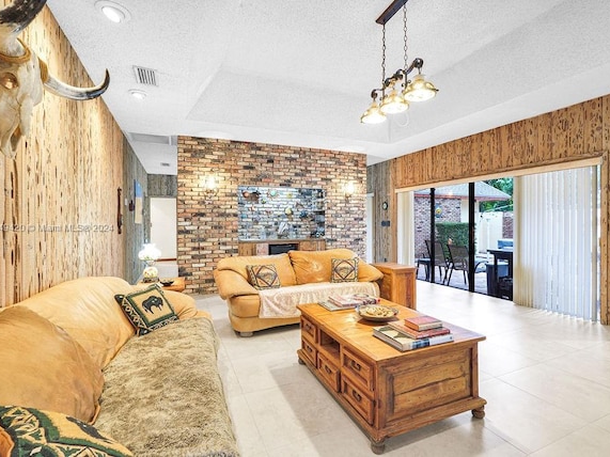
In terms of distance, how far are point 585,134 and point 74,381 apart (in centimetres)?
529

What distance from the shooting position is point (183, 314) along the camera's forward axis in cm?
272

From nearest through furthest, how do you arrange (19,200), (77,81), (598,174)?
(19,200)
(77,81)
(598,174)

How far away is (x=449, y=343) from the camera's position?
1.85m

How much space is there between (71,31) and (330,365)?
320 cm

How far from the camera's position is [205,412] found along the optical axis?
1.33 meters

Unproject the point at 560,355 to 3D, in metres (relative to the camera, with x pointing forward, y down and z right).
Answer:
(2.78, 1.17, 2.35)

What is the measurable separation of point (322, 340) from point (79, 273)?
86.1 inches

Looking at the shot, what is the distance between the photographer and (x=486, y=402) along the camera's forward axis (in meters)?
1.97

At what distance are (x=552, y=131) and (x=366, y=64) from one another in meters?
2.61

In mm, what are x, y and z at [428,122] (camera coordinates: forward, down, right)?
(4744, -1645, 1923)

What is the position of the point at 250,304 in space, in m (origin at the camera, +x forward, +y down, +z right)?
(3.39, 0.83, -0.58)

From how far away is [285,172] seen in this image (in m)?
6.26

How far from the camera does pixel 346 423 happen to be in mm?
1919

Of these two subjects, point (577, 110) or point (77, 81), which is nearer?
point (77, 81)

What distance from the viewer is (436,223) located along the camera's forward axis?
7.21 meters

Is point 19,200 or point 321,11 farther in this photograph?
point 321,11

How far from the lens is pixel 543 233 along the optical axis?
4329 millimetres

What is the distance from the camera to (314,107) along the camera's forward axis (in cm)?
491

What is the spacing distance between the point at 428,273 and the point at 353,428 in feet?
18.4

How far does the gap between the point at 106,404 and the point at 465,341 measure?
1.93m

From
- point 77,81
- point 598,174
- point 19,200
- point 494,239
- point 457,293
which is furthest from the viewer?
point 494,239

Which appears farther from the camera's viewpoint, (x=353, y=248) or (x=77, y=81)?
(x=353, y=248)
